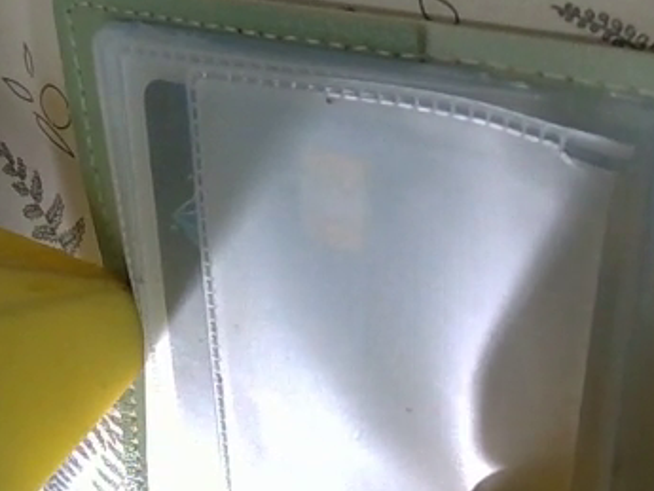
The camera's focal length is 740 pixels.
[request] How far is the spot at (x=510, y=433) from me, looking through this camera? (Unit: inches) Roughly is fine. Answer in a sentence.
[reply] The depth is 3 in.
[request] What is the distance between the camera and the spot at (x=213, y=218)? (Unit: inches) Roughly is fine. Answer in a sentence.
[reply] The camera is 4 in from the spot at (x=213, y=218).
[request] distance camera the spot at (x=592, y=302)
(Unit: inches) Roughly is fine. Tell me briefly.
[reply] Roughly 3 in from the viewpoint.
